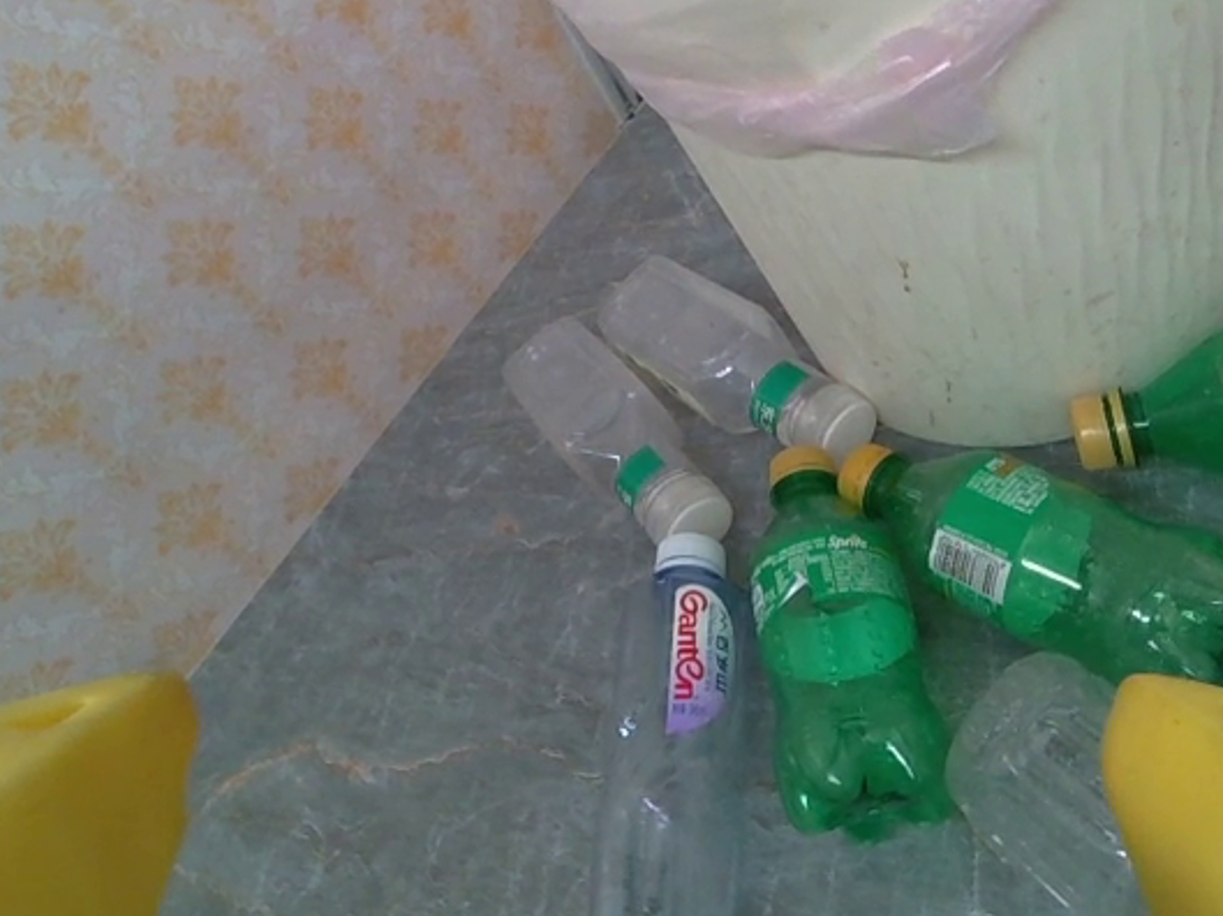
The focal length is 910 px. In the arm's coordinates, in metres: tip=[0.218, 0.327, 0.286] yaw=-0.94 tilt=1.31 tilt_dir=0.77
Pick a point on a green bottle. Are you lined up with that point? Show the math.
Green bottle: pixel (858, 727)
Going straight down, the gripper lands: below the picture
Offset right in the picture ≈ -0.034 m
Offset up in the picture ≈ 0.098 m
Picture right, in the arm's axes = (cos(yaw), sin(yaw)) = (cos(-0.94), sin(-0.94)) = (0.590, -0.808)
Picture up, in the arm's axes = (-sin(yaw), cos(yaw)) = (0.808, 0.590)
Move = offset right × picture right + offset up × picture up = -0.034 × (0.590, -0.808) + 0.098 × (0.808, 0.590) = (0.059, 0.085) m
Goal = tip + move = (0.218, 0.327) + (0.059, 0.085) = (0.277, 0.412) m
Distance to move = √(0.059² + 0.085²) = 0.103 m
Lined up (within 0.02 m)? 0.103 ≥ 0.02, so no
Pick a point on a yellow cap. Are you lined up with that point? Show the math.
Yellow cap: pixel (863, 461)
Going straight down, the gripper lands: below the picture
Offset right in the picture ≈ -0.013 m
Offset up in the picture ≈ 0.214 m
Picture right, in the arm's axes = (cos(yaw), sin(yaw)) = (cos(-0.94), sin(-0.94)) = (0.590, -0.808)
Picture up, in the arm's axes = (-sin(yaw), cos(yaw)) = (0.808, 0.590)
Move = offset right × picture right + offset up × picture up = -0.013 × (0.590, -0.808) + 0.214 × (0.808, 0.590) = (0.165, 0.137) m
Goal = tip + move = (0.218, 0.327) + (0.165, 0.137) = (0.383, 0.464) m
Distance to move = √(0.165² + 0.137²) = 0.214 m
Lined up (within 0.02 m)? 0.214 ≥ 0.02, so no
